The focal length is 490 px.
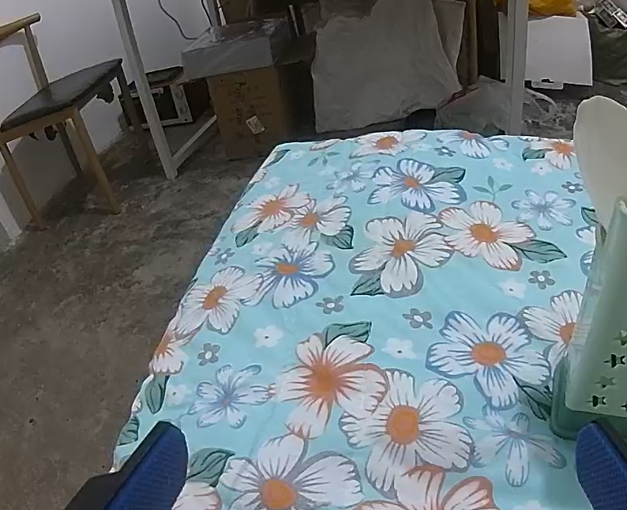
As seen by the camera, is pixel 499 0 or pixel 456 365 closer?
pixel 456 365

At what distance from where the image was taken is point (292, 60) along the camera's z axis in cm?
145.7

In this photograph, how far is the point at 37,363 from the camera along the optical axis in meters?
1.050

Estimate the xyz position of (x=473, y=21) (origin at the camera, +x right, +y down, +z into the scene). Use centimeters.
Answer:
(55.9, -87.5, 158.1)

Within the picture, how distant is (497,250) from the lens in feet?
1.059

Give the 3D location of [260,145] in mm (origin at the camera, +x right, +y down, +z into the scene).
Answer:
(-182, -364, 1585)

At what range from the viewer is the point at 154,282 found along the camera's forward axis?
1200mm

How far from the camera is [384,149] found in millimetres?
455

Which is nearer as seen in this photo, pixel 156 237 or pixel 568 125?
pixel 156 237

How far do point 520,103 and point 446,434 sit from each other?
112.5cm

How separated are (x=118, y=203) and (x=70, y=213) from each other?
24.6cm

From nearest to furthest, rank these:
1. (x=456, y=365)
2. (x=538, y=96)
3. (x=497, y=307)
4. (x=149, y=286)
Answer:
(x=456, y=365), (x=497, y=307), (x=149, y=286), (x=538, y=96)

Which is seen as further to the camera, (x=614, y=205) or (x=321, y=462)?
(x=321, y=462)

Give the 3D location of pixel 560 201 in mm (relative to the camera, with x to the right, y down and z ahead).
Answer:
(195, -46, 351)

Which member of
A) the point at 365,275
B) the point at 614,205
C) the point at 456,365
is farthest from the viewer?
the point at 365,275

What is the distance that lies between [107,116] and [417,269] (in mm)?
2037

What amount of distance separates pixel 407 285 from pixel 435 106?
1.457 metres

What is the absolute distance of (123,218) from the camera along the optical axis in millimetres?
1475

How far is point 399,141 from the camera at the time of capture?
45.8 cm

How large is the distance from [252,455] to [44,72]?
1.827 metres

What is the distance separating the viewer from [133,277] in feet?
4.048

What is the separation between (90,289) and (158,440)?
127.1 cm

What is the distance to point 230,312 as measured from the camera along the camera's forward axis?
0.332 m
